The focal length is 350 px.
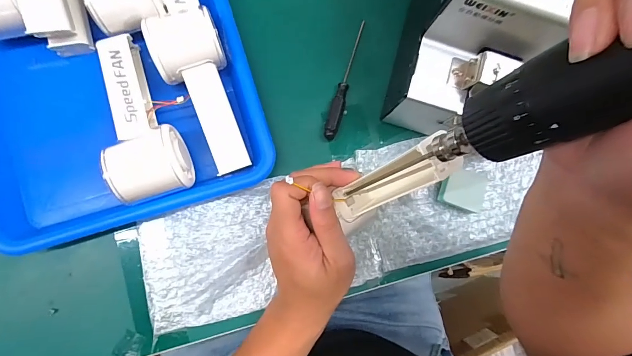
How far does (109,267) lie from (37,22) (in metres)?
0.22

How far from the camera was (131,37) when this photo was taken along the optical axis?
324mm

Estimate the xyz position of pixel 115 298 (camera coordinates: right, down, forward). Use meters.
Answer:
(-0.186, 0.112, 0.323)

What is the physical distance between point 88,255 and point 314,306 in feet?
0.72

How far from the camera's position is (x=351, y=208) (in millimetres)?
286

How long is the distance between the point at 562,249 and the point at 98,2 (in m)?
0.39

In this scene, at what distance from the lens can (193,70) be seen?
31.2cm

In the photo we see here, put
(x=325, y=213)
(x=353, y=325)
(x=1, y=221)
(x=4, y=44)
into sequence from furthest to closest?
(x=353, y=325)
(x=4, y=44)
(x=1, y=221)
(x=325, y=213)

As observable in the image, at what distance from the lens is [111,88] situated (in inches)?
12.18

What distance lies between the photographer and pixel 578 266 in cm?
17.8

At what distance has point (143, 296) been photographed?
32.6cm

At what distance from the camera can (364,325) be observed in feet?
1.54

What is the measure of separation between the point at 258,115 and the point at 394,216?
168 millimetres

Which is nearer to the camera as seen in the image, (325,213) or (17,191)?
(325,213)

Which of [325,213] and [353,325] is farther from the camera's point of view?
[353,325]

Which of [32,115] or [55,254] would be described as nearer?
[55,254]

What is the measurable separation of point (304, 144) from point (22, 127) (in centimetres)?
28.0

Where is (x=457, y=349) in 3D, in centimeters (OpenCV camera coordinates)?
(28.5, 34.3, 69.9)

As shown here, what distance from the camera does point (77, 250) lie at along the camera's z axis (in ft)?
1.06

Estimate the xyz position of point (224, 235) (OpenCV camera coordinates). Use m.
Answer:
(-0.088, 0.055, 0.336)

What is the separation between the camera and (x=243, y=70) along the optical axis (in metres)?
0.33

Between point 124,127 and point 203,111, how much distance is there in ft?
0.22

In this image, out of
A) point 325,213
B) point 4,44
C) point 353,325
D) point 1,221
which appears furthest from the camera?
point 353,325
